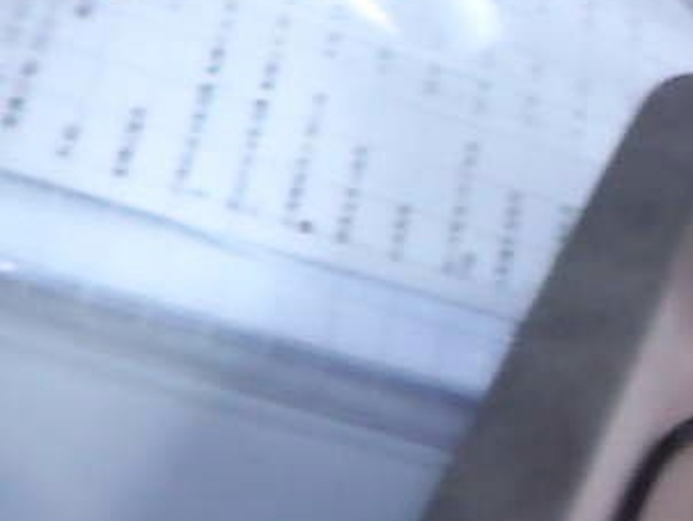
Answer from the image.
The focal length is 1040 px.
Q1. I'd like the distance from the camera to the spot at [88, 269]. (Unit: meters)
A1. 0.171 m.

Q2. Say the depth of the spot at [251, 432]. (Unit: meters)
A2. 0.170 m.

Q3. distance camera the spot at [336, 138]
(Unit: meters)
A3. 0.190 m.

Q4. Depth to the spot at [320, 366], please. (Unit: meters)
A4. 0.177 m.

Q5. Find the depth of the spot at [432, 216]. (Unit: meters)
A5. 0.189 m.

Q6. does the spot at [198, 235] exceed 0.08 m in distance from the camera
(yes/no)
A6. Yes.

